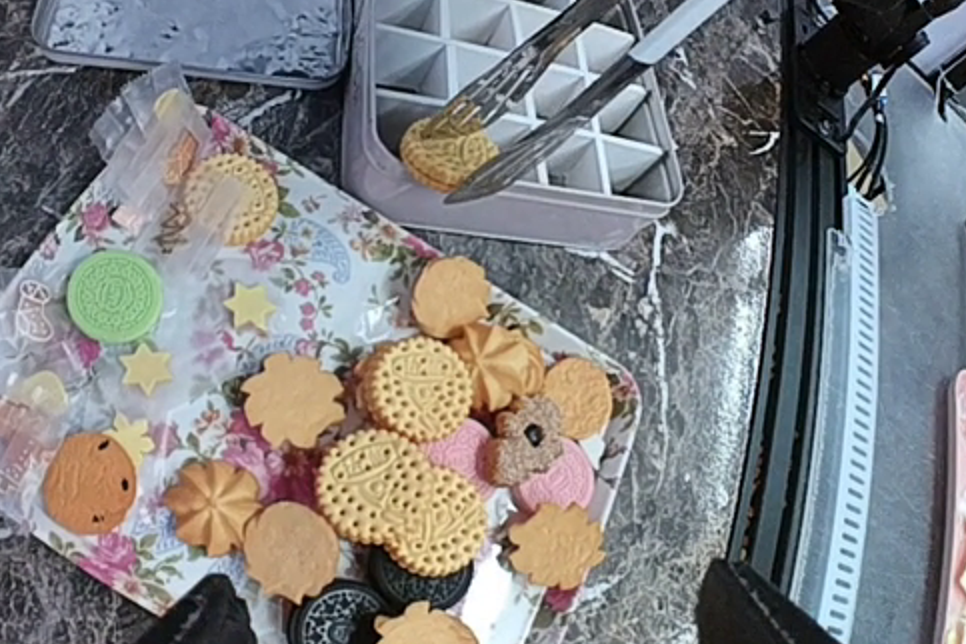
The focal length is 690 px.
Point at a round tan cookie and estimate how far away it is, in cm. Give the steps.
Location: (415, 393)
Edges: (371, 366), (469, 411)
Apparent size = sqrt((469 - 371)^2 + (411 - 366)^2) = 108 px
Physical size ≈ 4.9 cm
Depth = focal length * physical size / apparent size = 690 * 4.9 / 108 = 31.3 cm
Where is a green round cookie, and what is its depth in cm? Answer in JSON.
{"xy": [113, 291], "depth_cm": 27.8}
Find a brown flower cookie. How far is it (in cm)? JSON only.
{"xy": [91, 481], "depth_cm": 24.1}
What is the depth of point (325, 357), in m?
0.31
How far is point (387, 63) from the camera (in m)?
0.36
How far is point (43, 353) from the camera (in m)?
0.25
